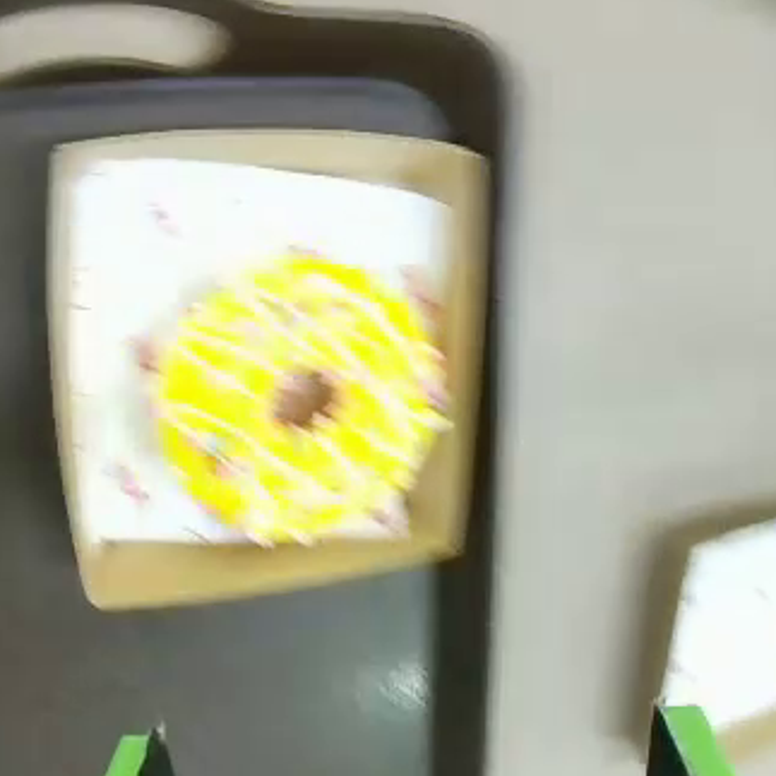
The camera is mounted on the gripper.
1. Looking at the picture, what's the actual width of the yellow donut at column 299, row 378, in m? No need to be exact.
Roughly 0.09 m.
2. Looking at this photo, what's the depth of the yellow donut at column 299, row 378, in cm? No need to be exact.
Roughly 27 cm.
